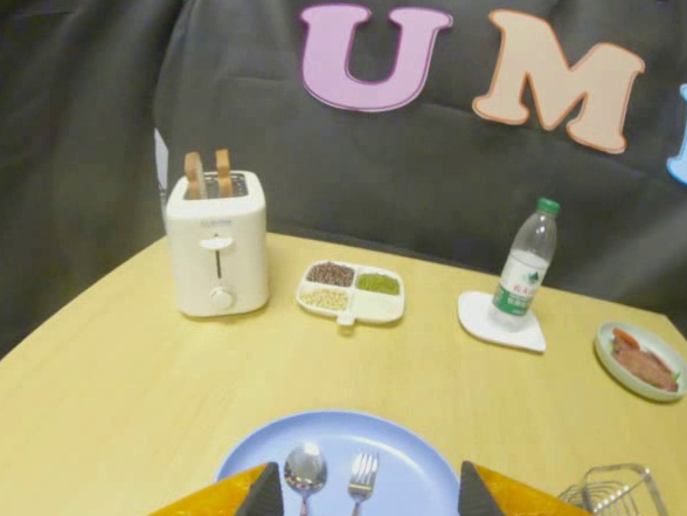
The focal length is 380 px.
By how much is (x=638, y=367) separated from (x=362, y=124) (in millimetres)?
781

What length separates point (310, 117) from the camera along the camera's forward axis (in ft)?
2.746

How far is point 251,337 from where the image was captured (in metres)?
0.468

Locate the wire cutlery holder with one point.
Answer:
(618, 494)

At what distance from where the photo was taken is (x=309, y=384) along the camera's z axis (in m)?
0.397

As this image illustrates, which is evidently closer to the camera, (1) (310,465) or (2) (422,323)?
(1) (310,465)

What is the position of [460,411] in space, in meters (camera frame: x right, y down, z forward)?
(0.128, 0.191, 0.374)

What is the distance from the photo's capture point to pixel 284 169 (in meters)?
0.894

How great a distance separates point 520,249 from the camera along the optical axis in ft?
1.741

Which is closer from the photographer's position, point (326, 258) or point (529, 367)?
point (529, 367)

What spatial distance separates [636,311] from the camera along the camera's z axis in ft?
2.364

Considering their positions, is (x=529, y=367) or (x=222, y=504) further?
(x=529, y=367)

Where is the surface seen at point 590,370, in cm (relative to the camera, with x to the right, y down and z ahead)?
(37.7, 18.4, 47.2)

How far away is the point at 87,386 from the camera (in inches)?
13.38

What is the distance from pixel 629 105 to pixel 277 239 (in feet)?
2.967

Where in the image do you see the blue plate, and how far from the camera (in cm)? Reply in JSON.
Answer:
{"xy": [424, 515], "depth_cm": 23.3}

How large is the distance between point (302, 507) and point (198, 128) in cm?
93.4

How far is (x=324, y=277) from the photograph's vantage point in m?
0.615

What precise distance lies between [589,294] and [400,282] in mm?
592
